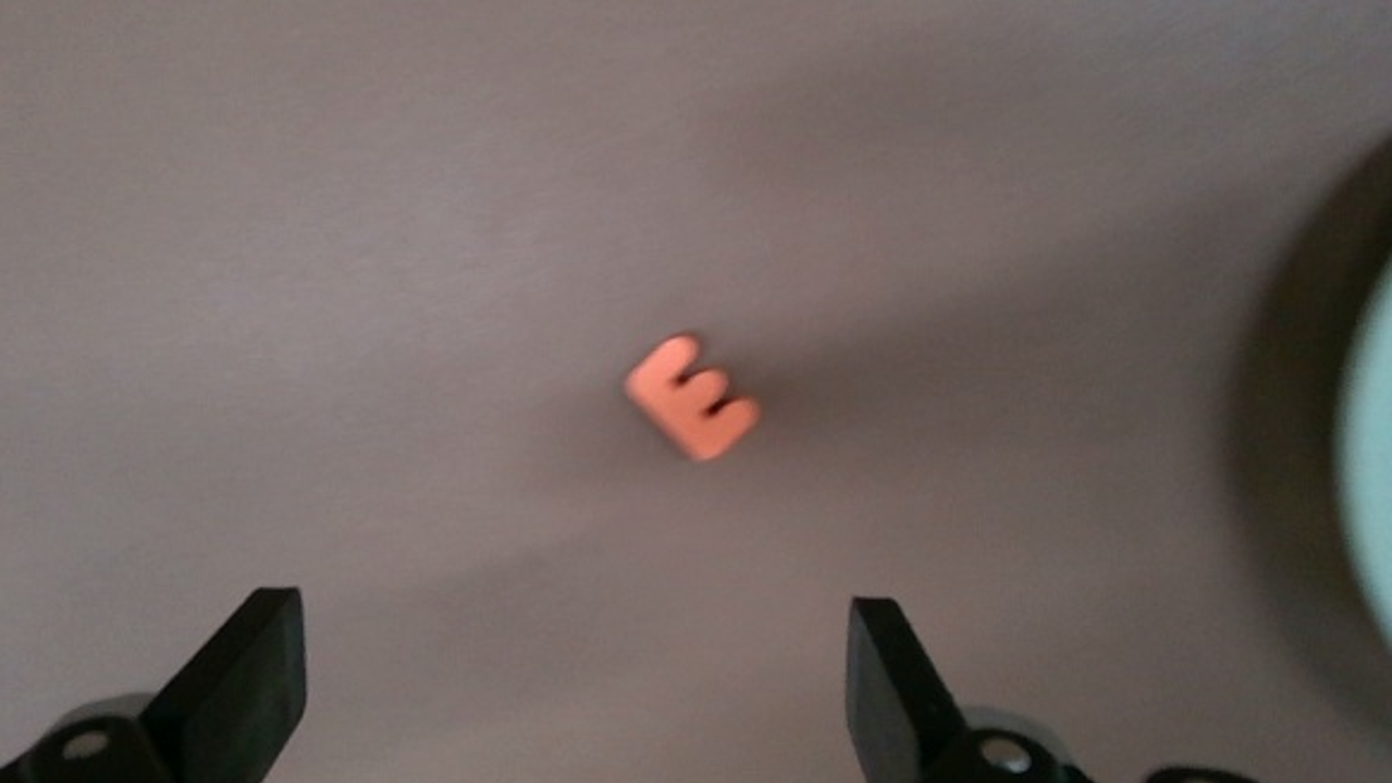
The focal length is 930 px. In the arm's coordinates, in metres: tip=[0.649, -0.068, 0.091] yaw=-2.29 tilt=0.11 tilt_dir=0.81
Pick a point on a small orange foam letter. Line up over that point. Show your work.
Small orange foam letter: at (688, 407)
Going straight down, the gripper lands at: (637, 485)
Offset right in the image: about 0.015 m
Offset up in the image: about 0.024 m
Image right, in the arm's axes = (cos(yaw), sin(yaw)) = (cos(-2.29), sin(-2.29)) = (-0.659, -0.752)
Image up, in the arm's axes = (-sin(yaw), cos(yaw)) = (0.752, -0.659)
Move = offset right * image right + offset up * image up = 0.015 * (-0.659, -0.752) + 0.024 * (0.752, -0.659) = (0.008, -0.027) m
Target = tip + move = (0.649, -0.068) + (0.008, -0.027) = (0.657, -0.095) m
Length of the move = sqrt(0.008^2 + (-0.027)^2) = 0.028 m
Already lined up (within 0.02 m)? 0.028 >= 0.02, so no
